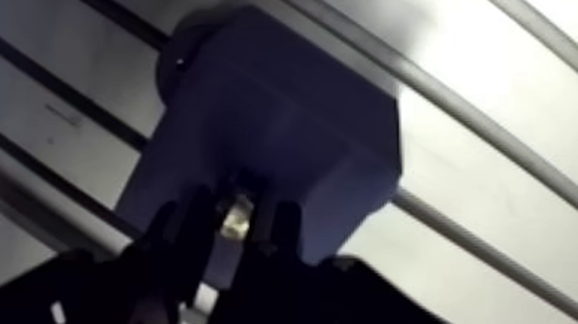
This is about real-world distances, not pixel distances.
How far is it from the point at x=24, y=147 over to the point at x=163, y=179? 13.6 centimeters.
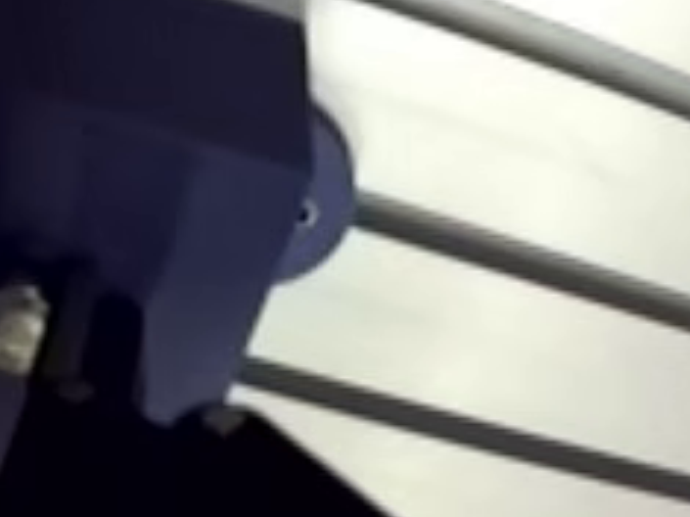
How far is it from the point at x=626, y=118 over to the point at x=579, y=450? 9.9 centimeters.
